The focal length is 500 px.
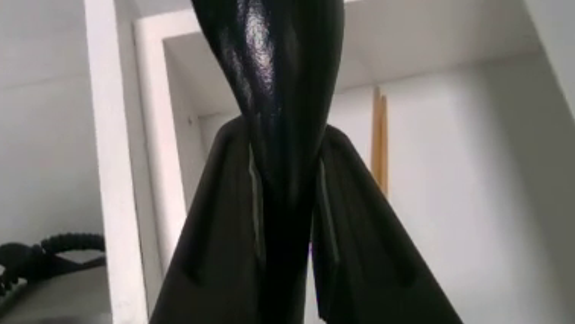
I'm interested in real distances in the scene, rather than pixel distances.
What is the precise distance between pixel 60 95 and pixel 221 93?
23.99 inches

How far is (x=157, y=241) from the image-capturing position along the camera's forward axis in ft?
0.859

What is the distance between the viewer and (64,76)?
0.880 meters

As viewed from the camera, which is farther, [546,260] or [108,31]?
[546,260]

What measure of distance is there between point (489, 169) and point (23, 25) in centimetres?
87.5

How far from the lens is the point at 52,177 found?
833 mm

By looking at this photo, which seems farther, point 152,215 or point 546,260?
point 546,260

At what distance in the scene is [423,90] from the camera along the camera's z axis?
436mm

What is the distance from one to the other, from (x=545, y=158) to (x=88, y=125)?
0.716m

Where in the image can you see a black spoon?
[266, 12]

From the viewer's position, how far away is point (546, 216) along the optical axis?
40.4 centimetres

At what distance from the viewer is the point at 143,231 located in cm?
24.5

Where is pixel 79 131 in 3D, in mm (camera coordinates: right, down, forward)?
(-370, -54, 853)

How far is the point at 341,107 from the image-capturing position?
432 millimetres

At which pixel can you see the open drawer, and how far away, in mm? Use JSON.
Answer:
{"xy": [125, 149], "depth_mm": 251}

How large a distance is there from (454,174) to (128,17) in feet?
0.916

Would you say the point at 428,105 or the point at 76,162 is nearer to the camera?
the point at 428,105

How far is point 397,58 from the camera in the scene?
1.316ft

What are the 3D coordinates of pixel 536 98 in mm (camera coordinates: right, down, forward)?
(206, -54, 430)
